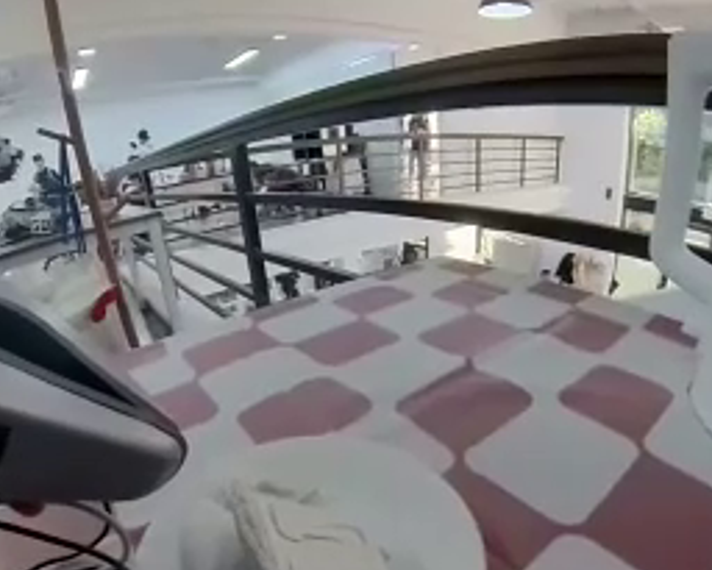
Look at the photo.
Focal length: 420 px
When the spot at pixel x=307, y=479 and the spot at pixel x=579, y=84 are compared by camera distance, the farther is the spot at pixel x=579, y=84.
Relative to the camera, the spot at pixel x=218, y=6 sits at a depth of 3.724 m.
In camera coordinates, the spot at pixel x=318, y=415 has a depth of 0.261 m.
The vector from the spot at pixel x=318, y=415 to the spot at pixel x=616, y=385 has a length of 0.218 m.
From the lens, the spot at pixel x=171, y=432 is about 0.124 m away.
